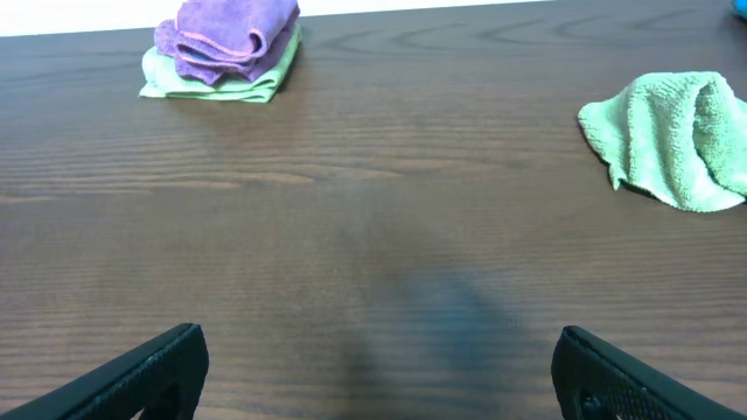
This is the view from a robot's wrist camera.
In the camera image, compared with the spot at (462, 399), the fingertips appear higher.
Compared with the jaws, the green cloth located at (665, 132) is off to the right.
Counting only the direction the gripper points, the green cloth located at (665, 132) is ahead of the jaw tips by 0.201 m.
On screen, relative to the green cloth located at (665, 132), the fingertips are lower.
